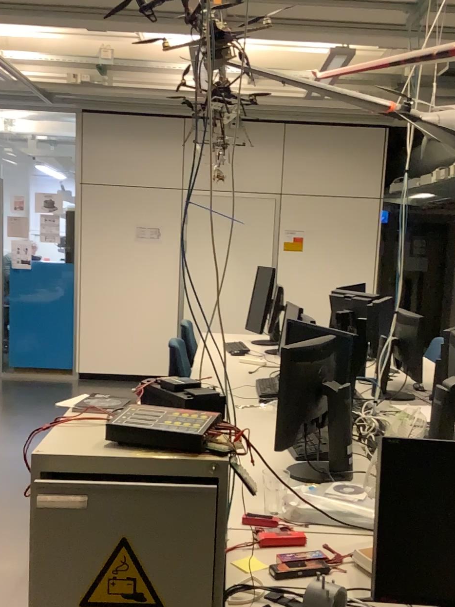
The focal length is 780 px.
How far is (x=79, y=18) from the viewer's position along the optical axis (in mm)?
4378

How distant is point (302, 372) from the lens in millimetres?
2712

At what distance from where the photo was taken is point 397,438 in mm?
1790

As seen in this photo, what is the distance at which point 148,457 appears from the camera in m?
1.62

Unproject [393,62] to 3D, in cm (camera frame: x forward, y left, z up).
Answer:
(194, -41, 60)

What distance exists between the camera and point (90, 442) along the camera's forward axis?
1.70m

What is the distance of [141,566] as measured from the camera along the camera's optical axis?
157cm

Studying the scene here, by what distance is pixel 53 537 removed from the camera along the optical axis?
1.57 m

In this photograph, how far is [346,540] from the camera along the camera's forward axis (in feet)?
6.97

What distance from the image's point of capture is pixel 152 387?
6.62ft

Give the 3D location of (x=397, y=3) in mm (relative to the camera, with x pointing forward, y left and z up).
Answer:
(4035, -870, 1531)

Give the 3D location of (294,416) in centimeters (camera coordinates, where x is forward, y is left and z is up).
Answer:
(272, -24, -40)
